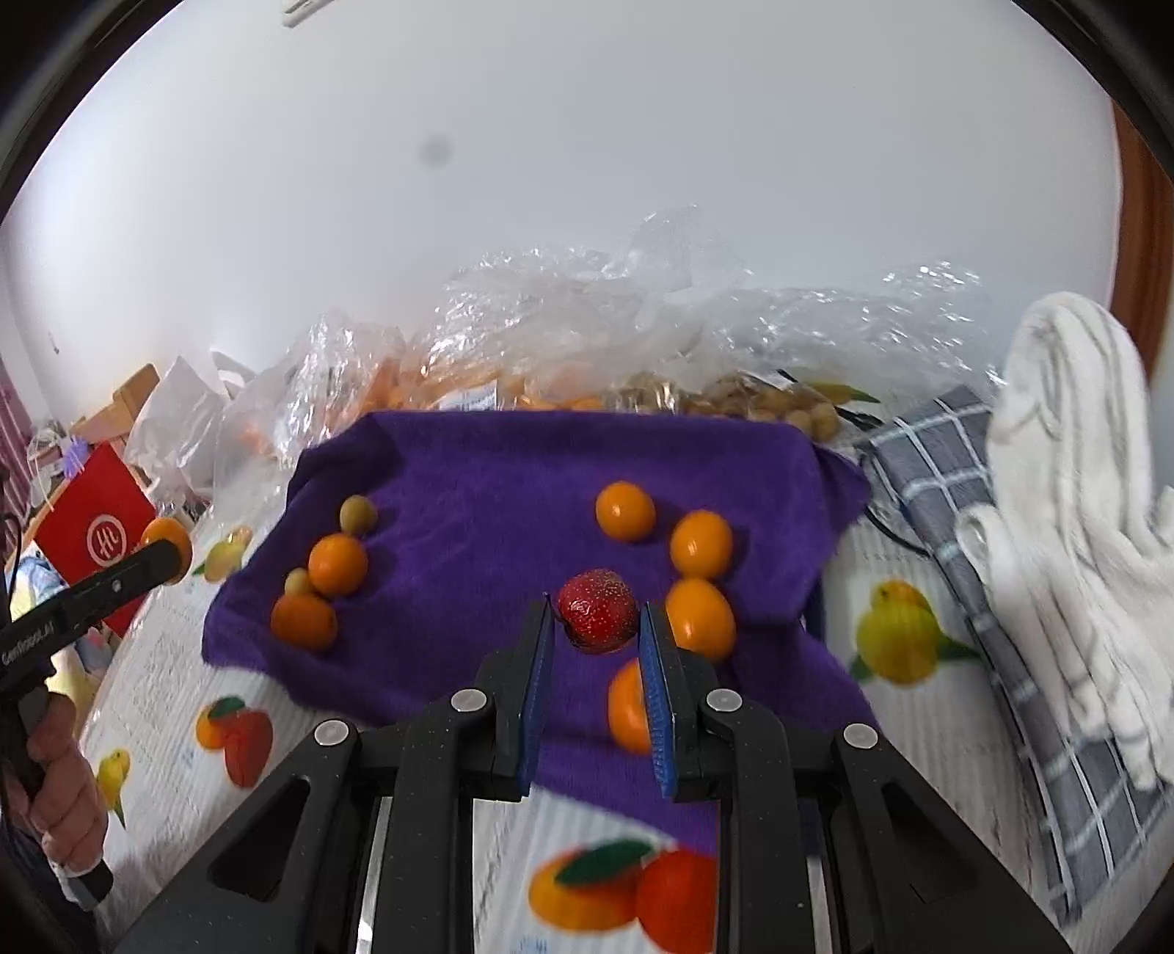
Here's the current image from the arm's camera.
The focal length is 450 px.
How wide do my fingers need to spread to hold the red strawberry? About 2.0 cm.
I'd like the distance from the camera to the small oranges. About 21.3 cm.
Of the red strawberry and the grey checked cloth, which has the smaller depth? The red strawberry.
Need depth of the towel from the camera. About 30.9 cm.
